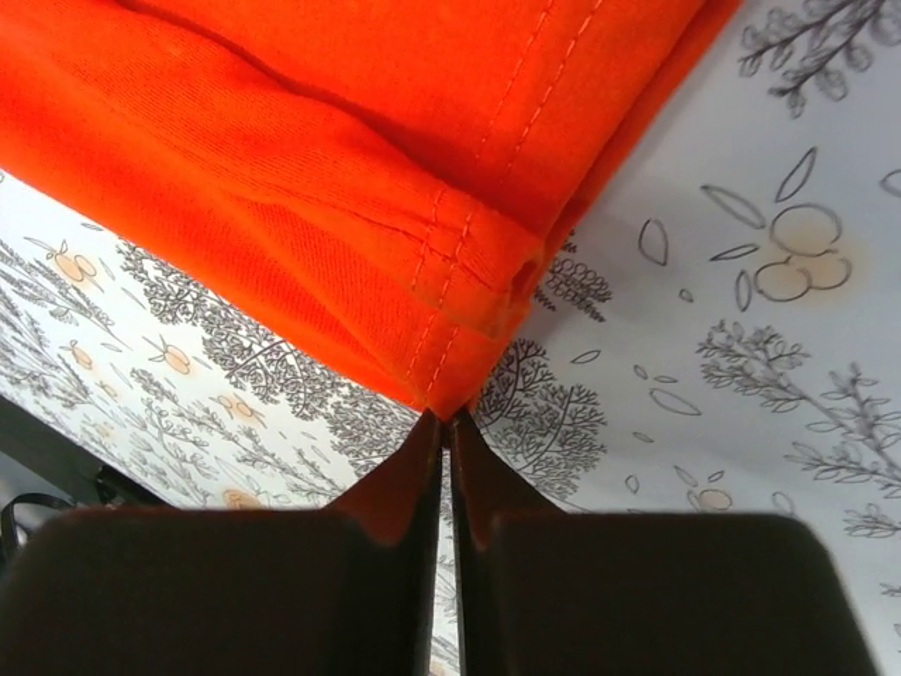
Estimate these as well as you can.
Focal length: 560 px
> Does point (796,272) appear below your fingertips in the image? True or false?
False
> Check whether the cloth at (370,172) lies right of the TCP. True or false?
False
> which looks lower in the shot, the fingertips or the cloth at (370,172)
The fingertips
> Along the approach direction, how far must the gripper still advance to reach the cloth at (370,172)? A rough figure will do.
1 centimeter
